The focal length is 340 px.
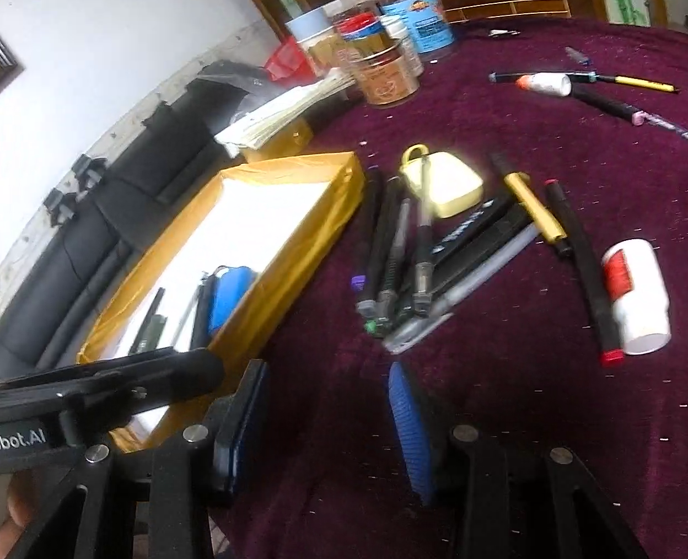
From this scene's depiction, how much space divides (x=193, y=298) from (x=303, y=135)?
27.9 cm

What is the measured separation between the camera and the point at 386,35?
358 millimetres

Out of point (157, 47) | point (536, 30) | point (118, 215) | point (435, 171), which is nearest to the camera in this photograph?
point (435, 171)

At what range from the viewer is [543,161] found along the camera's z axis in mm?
244

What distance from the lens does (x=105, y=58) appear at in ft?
3.212

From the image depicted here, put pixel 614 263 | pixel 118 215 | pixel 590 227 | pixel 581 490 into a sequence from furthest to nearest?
pixel 118 215
pixel 590 227
pixel 614 263
pixel 581 490

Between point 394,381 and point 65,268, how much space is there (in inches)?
50.18

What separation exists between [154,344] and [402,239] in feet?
0.838

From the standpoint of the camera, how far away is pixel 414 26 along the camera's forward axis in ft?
1.409

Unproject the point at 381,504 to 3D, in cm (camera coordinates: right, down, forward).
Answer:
(2.1, 11.6, 14.8)

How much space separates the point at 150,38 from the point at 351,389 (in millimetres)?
1748

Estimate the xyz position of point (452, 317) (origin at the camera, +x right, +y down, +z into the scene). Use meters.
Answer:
(0.067, 0.023, 0.201)

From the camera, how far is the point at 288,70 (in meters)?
1.075

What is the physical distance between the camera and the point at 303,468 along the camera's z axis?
17.7 centimetres

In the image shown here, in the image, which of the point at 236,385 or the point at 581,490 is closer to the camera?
the point at 581,490

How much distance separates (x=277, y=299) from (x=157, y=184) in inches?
45.37

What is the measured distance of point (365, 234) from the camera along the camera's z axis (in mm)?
265

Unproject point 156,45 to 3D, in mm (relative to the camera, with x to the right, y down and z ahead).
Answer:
(-858, -1112, 1131)

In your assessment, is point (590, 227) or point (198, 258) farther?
point (198, 258)

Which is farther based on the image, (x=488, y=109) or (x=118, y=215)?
(x=118, y=215)

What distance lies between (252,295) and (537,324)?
184 mm

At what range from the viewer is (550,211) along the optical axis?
0.210 m

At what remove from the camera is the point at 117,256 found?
1.018m
